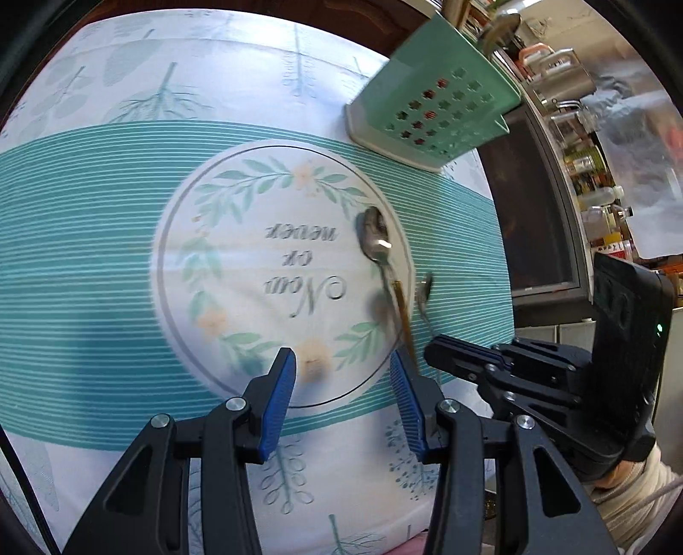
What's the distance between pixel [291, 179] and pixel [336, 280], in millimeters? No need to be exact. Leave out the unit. 82
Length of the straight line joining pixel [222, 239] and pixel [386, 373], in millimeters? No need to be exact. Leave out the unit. 154
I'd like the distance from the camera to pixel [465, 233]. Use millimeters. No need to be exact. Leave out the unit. 288
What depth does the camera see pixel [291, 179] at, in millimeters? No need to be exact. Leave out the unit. 182
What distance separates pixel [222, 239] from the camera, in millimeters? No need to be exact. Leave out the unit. 151
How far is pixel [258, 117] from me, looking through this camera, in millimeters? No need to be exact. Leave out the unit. 174
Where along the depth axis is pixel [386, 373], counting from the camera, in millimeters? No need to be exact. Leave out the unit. 199
